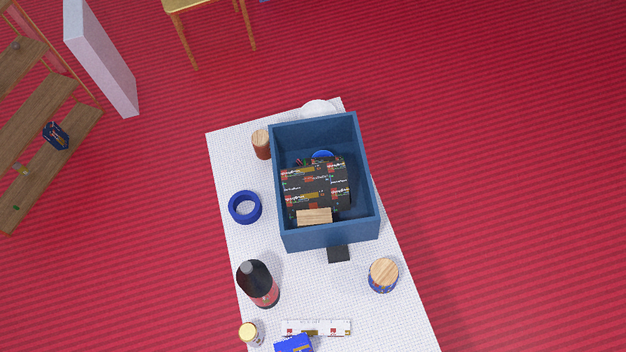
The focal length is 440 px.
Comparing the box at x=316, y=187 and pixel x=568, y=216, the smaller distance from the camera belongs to the box at x=316, y=187.
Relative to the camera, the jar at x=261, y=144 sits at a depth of 1.52 meters.
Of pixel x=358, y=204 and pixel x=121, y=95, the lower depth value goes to pixel x=358, y=204.
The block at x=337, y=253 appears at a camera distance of 1.40 meters.
